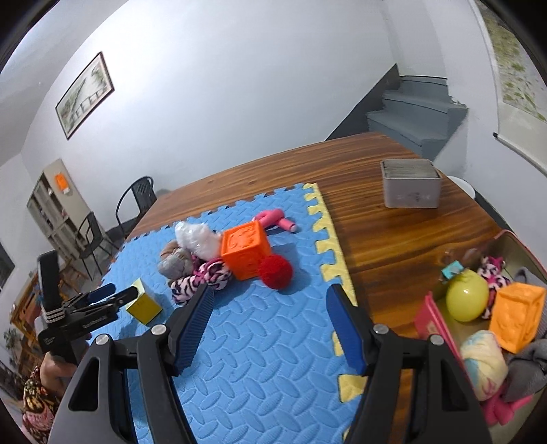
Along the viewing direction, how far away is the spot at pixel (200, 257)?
0.267 m
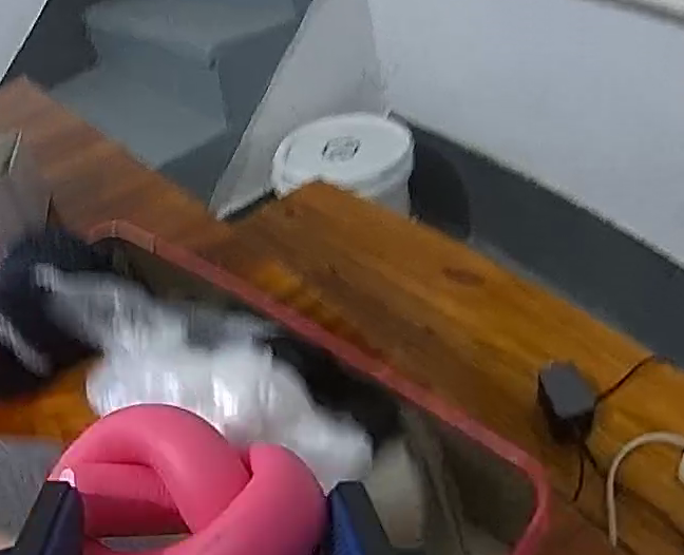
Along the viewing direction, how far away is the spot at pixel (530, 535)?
0.155 m
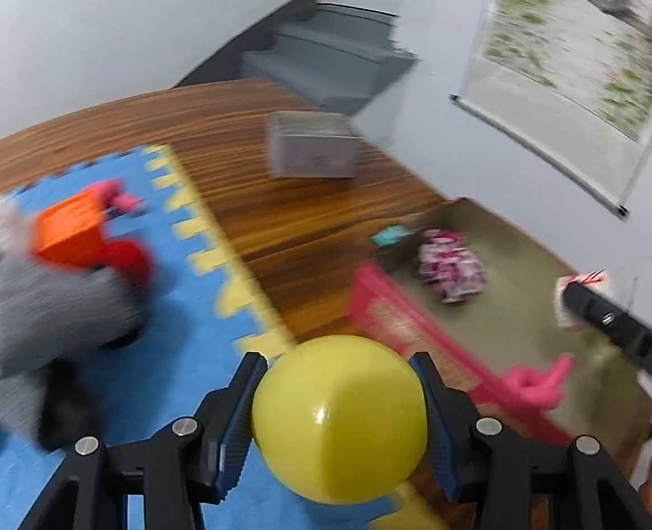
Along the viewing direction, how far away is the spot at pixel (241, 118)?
0.550 m
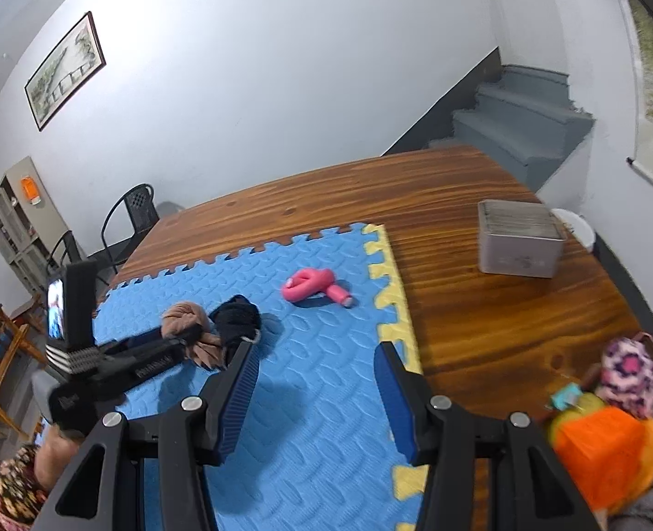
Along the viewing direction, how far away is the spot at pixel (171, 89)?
1.477 m
